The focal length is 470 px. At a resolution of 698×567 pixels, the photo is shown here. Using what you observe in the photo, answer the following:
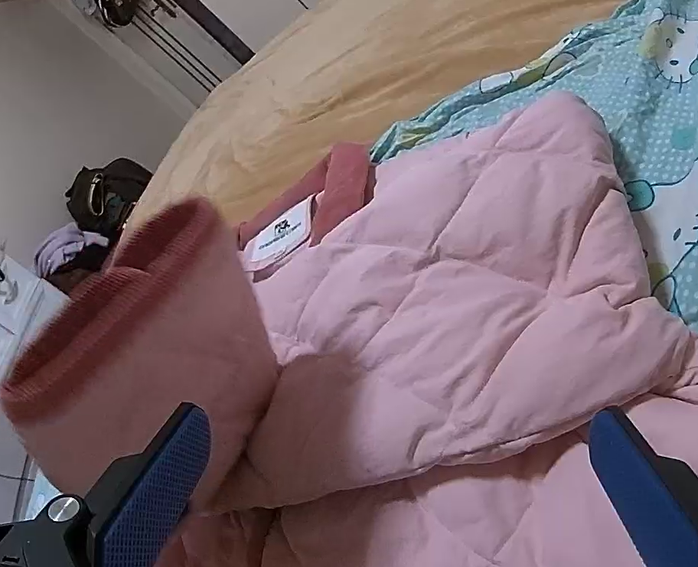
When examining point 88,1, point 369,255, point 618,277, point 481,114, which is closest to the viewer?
point 618,277

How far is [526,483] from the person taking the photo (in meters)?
0.167

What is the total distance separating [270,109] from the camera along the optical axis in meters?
0.889

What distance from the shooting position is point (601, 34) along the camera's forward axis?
32.0cm

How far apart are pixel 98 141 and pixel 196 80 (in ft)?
2.778

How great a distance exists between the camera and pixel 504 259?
226 millimetres

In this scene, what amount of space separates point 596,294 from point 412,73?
0.427 meters

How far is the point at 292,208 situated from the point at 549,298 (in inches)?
12.43

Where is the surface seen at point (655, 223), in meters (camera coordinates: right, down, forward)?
(0.164, -0.033, 0.213)

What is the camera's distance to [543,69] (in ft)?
1.139

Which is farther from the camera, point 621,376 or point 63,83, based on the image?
point 63,83

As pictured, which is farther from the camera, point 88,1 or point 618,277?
point 88,1

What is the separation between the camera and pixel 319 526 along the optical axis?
23.3cm

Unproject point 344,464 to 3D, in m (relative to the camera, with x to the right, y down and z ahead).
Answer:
(-0.004, 0.086, 0.214)

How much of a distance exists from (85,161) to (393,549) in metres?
2.868

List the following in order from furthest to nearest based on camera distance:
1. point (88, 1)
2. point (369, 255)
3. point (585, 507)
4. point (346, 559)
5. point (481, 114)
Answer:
point (88, 1)
point (481, 114)
point (369, 255)
point (346, 559)
point (585, 507)

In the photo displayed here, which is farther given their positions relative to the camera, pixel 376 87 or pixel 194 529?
pixel 376 87

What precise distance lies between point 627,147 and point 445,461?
218 mm

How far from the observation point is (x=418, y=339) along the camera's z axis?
0.227 m

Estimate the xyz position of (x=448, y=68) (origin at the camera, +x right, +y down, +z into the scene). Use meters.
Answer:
(0.105, -0.237, 0.470)

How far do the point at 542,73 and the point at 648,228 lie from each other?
20.3 centimetres

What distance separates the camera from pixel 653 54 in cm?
26.4

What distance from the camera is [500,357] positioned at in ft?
0.636
